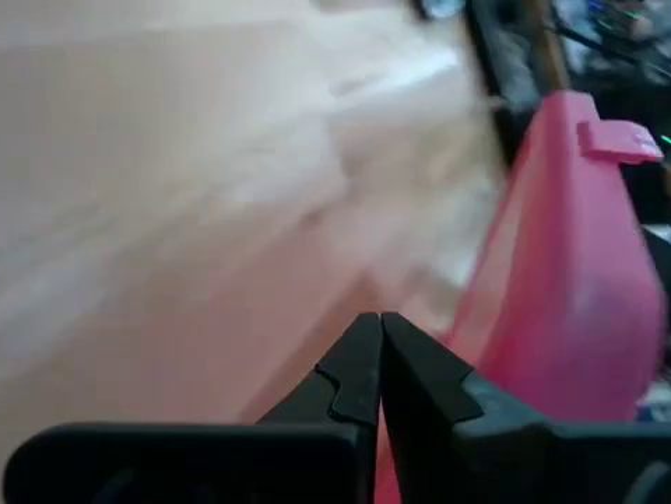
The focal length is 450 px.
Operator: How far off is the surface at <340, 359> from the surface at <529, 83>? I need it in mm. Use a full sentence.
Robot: The distance from the surface at <529, 83> to the surface at <340, 359> is 628 millimetres.
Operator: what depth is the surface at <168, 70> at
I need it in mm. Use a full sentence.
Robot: The depth of the surface at <168, 70> is 173 millimetres.
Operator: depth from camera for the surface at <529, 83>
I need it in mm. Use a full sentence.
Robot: The surface at <529, 83> is at a depth of 597 millimetres.
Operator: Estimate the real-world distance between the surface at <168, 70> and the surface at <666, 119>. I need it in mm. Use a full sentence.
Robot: The direct distance between the surface at <168, 70> and the surface at <666, 119> works out to 527 millimetres.
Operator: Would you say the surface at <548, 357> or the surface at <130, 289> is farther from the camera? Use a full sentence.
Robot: In this photo, of the surface at <548, 357> and the surface at <130, 289>, the more distant one is the surface at <130, 289>.
